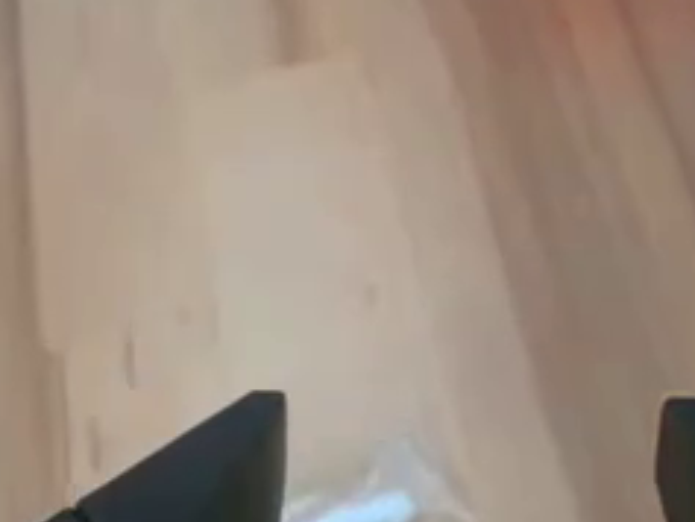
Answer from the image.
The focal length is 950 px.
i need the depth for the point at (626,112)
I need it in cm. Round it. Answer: 24
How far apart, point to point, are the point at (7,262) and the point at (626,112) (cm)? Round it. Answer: 16
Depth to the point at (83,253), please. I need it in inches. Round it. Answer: 10
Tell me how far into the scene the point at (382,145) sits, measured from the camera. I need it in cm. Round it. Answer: 24
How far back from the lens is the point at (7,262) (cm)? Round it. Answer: 25
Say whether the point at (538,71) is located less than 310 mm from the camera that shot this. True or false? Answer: true
